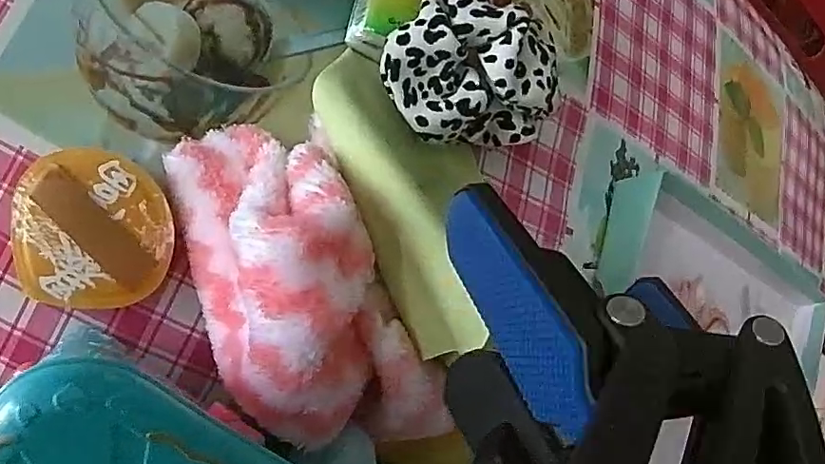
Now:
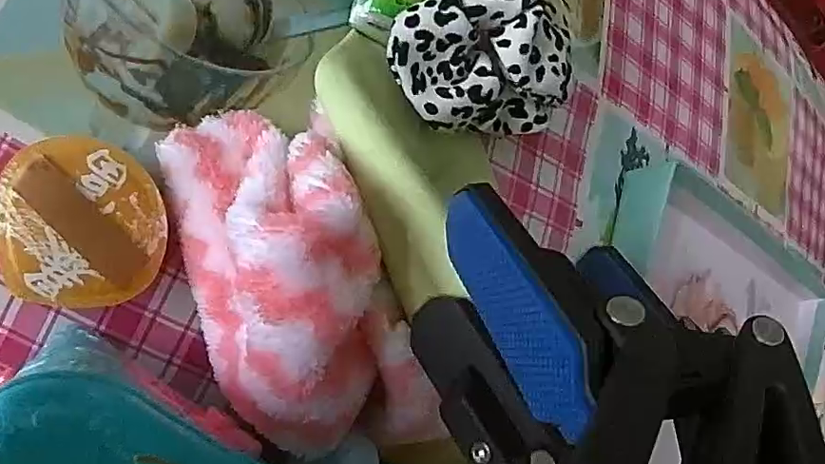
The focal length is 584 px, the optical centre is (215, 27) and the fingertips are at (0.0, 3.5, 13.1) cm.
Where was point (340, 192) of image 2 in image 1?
[335, 196]
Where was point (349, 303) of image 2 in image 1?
[344, 300]
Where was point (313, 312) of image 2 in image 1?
[310, 307]
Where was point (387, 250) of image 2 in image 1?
[380, 253]
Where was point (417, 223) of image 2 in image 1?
[410, 230]
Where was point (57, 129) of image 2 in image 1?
[70, 142]
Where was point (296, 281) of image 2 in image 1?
[294, 279]
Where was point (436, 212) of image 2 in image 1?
[430, 218]
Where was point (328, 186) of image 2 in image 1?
[323, 192]
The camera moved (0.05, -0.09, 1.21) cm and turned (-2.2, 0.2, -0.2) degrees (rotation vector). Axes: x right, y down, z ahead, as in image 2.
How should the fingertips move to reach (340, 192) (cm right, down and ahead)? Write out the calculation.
Match in image 1: (335, 196)
Lens distortion: too large to triangulate
Depth ≈ 13.1 cm
Right of the camera ≈ 2.9 cm
Down from the camera ≈ 3.9 cm
From the fingertips = (right, down, depth) - fingertips = (2.9, 3.9, 13.1) - (0.0, 3.5, 13.1) = (2.9, 0.4, 0.0) cm
Would the fingertips close on that exact spot? maybe
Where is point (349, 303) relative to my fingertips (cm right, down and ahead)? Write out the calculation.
Match in image 1: (344, 300)
Lens distortion: large, but it has little effect on this depth
Corrected for the turn = (344, 300) rotated by (2.2, -0.2, 0.2) degrees = (339, 273)
Parallax in y = 273 - 303 = -30 px
Pixels from centre = 273 - 27 = 246 px
Depth = (focal length * move down - pixels from centre * move ahead) / parallax = (584 * (-0.09) - 246 * 1.21) / (-30) = (-52.56 - 297.66) / (-30) = -350.22 / (-30) = 11.7 cm
Right of the camera ≈ 3.0 cm
Down from the camera ≈ 6.1 cm
From the fingertips = (right, down, depth) - fingertips = (3.0, 6.1, 11.7) - (0.0, 3.5, 13.1) = (3.0, 2.6, -1.4) cm
Would the fingertips close on that exact spot? no
